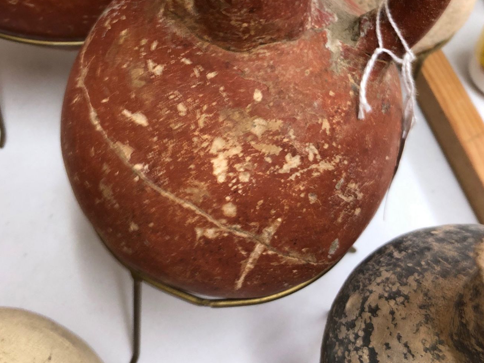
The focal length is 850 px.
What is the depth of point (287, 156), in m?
0.299
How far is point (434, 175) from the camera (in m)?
0.496
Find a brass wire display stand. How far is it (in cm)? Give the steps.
Pixel: (197, 301)
Endpoints: (133, 313), (352, 250)
Size in the image = sqrt((352 - 133)**2 + (313 - 250)**2) = 228 px
Real size ~ 9.1 cm
Depth = focal length * real size / size in the image = 850 * 9.1 / 228 = 33.9 cm
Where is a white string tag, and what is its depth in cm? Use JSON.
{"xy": [404, 72], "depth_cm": 32.1}
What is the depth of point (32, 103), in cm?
49.3
